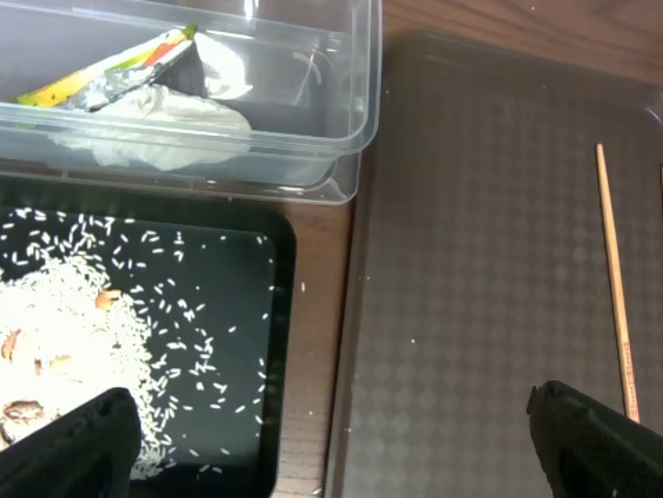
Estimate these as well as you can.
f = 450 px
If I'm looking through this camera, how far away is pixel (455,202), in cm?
Somewhere near 35.4 centimeters.
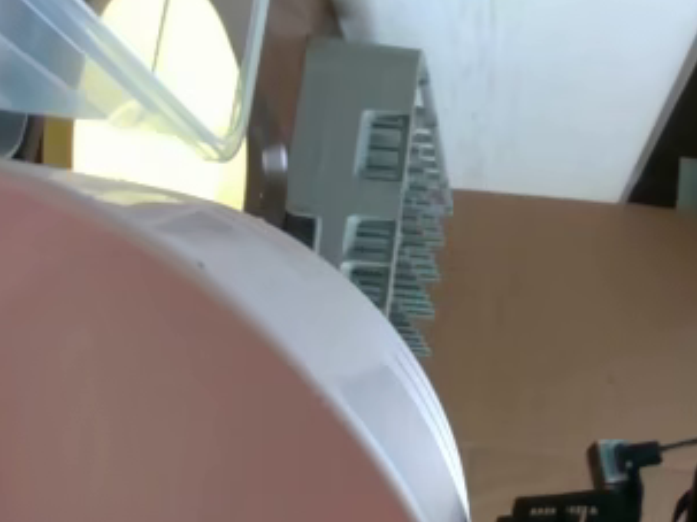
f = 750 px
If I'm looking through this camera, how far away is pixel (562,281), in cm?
Somewhere near 112.5 centimeters.
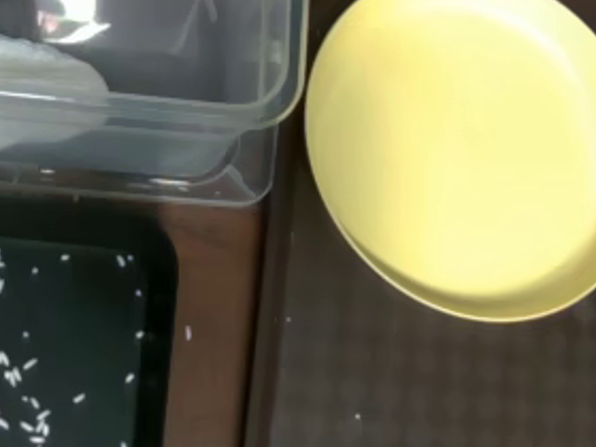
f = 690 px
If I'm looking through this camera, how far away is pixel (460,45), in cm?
Somewhere near 39.0 centimeters.
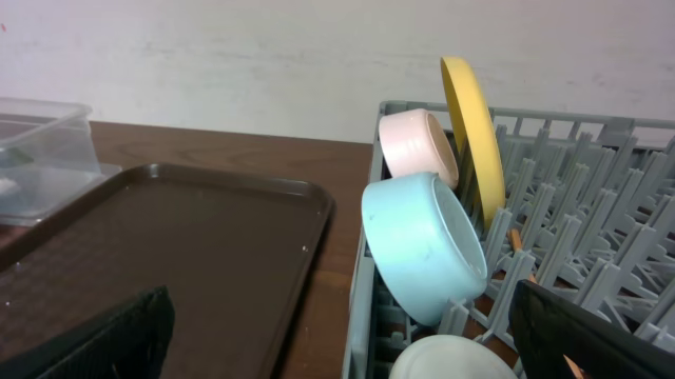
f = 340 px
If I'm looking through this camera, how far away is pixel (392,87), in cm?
Somewhere near 56.2 centimeters.
